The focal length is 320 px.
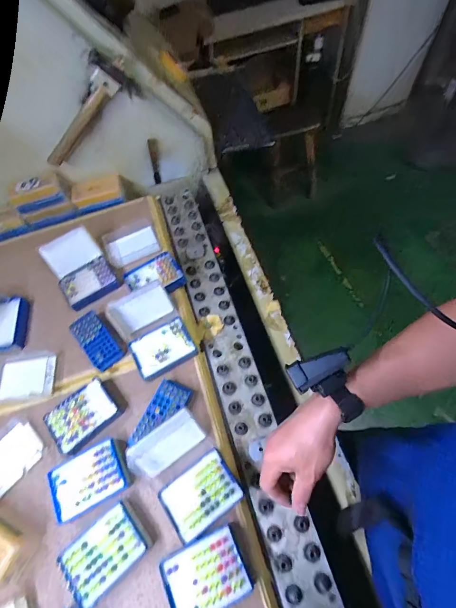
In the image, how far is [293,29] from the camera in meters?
1.63

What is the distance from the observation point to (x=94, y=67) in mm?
610

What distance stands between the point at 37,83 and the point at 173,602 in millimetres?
908

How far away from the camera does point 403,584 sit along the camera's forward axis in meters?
0.33

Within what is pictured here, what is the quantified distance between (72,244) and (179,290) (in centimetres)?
25.3

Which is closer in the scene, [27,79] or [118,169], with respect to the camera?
[27,79]

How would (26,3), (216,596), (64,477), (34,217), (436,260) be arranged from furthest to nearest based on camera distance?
(436,260) > (34,217) > (26,3) > (64,477) > (216,596)

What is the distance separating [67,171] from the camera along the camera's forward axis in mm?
807

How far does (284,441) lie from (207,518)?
0.17m

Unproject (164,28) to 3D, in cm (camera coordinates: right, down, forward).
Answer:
(-34.7, -150.5, 174.0)

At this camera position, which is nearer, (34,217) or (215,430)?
(215,430)

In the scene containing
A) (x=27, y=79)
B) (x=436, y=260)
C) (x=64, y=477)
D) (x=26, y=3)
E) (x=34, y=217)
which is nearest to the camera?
(x=64, y=477)

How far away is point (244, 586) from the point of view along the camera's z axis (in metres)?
0.41

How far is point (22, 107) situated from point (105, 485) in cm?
74.9

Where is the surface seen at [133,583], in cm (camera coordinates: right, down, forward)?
(-13.1, 39.0, 44.3)

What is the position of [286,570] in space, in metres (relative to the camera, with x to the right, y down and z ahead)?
(0.081, 0.370, 0.441)

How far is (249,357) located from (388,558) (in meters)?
0.33

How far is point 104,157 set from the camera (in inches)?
31.95

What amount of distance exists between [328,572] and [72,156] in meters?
0.96

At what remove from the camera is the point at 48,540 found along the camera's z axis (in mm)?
475

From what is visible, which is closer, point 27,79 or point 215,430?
point 215,430

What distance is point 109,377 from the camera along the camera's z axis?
58.1 cm

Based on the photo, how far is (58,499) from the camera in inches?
18.62
